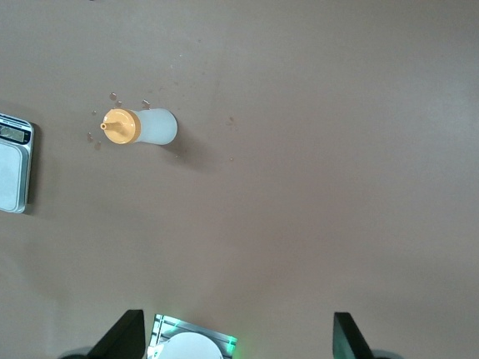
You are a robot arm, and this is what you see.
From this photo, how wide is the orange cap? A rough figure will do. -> roughly 6 cm
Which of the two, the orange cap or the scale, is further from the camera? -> That's the scale.
